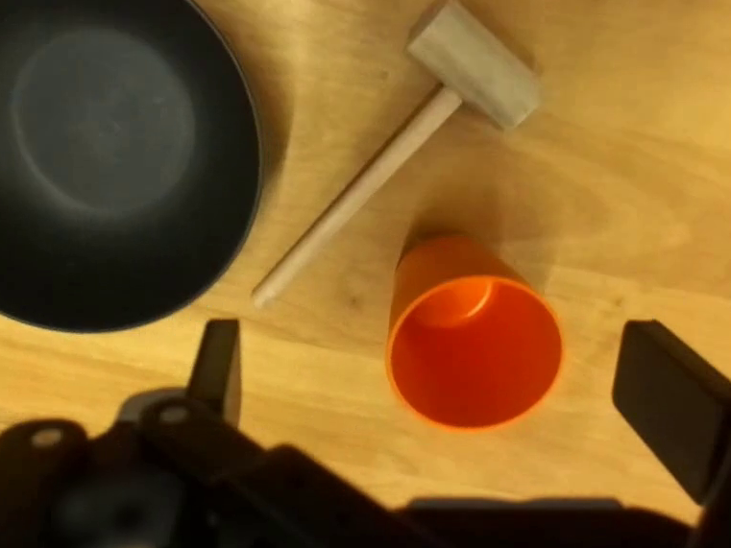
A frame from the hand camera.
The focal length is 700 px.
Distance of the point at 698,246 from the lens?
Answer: Approx. 0.39 meters.
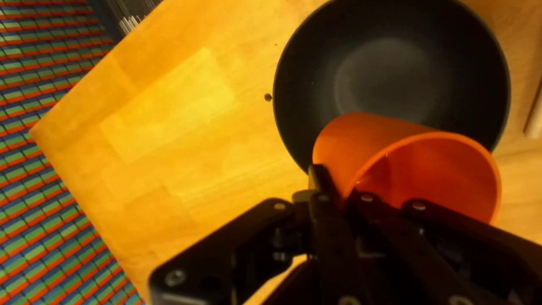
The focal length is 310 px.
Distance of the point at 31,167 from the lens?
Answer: Approx. 0.62 meters.
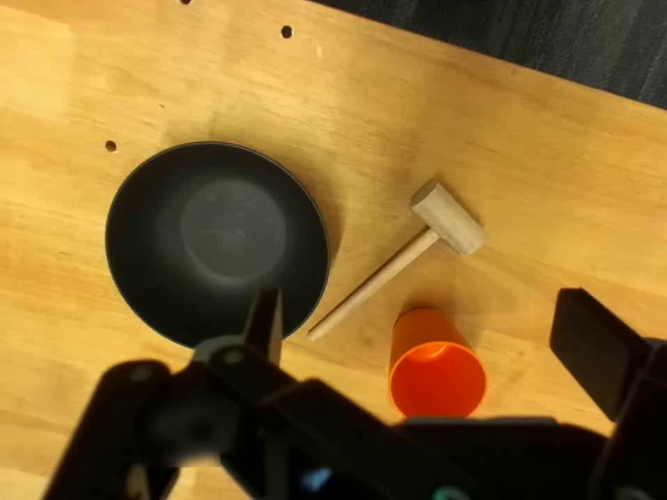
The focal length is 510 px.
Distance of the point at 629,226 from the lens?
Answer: Approx. 0.43 meters.
